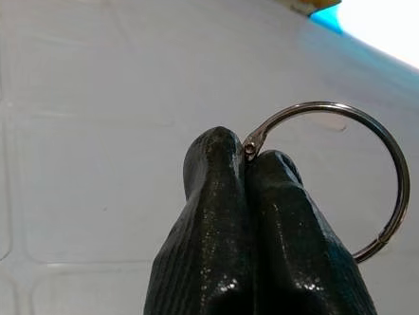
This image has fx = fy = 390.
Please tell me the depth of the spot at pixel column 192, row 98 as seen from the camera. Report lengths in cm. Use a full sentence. The spot at pixel column 192, row 98 lies at roughly 31.3 centimeters from the camera.
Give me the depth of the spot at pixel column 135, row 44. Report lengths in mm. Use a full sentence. The spot at pixel column 135, row 44 appears at a camera distance of 364 millimeters.
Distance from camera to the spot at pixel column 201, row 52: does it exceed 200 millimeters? yes
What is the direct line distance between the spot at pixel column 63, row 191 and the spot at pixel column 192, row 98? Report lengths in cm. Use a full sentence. A straight line from the spot at pixel column 63, row 191 to the spot at pixel column 192, row 98 would be 14.9 centimeters long.
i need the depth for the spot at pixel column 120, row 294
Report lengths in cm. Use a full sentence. Measured from the camera, the spot at pixel column 120, row 294 is 15.8 centimeters away.
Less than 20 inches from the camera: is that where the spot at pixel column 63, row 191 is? yes
